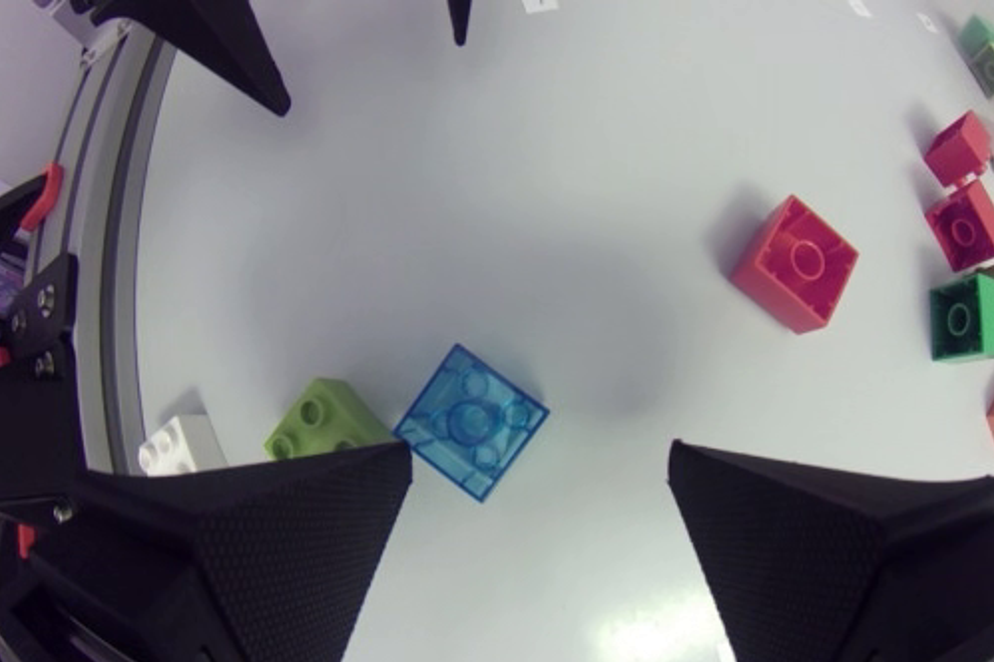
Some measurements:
Project the centers of the green brick located at (331,421) and the small white brick located at (180,449) onto the image's horizontal axis. Which end of the resulting interval, right or left, comes from the small white brick located at (180,449)?
Left

If you widened the canvas to add room next to the green brick located at (331,421) on the side away from the small white brick located at (180,449), which edge would you extend, left or right?
Right

